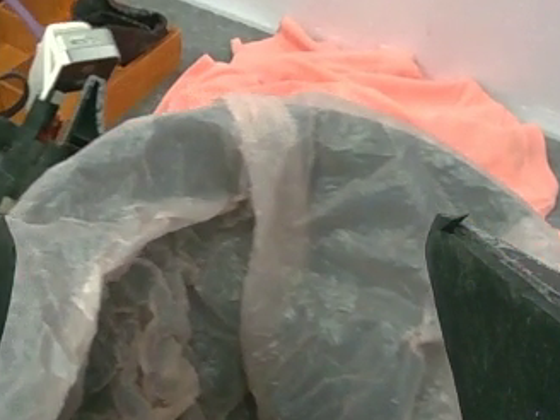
Input: Say the depth of the surface at (x=501, y=284).
(A) 0.114 metres
(B) 0.058 metres
Output: A
Input: What is the Euclidean distance between the surface at (x=543, y=87) and the surface at (x=501, y=284)?
(A) 0.724 metres
(B) 1.262 metres
Output: A
Input: Where along the depth axis is the surface at (x=263, y=65), counting from the camera?
(A) 0.761 metres
(B) 0.470 metres
(C) 0.290 metres
Output: A
Input: depth of the surface at (x=43, y=415)
(A) 0.243 metres
(B) 0.043 metres
(C) 0.137 metres
(D) 0.077 metres
Output: A
Input: So how far is the surface at (x=545, y=214) from the surface at (x=137, y=142)?
(A) 0.336 metres
(B) 0.507 metres
Output: B
Input: is the surface at (x=543, y=87) closer than 1 metre to the camera
(A) Yes
(B) No
Output: A
Input: Give me the range from the camera to the surface at (x=137, y=142).
(A) 0.445 metres
(B) 0.292 metres
Output: B
Input: In the actual world, the surface at (x=494, y=256) is how far from the surface at (x=43, y=415)?
(A) 0.022 metres
(B) 0.044 metres
(C) 0.088 metres
(D) 0.177 metres
Output: D
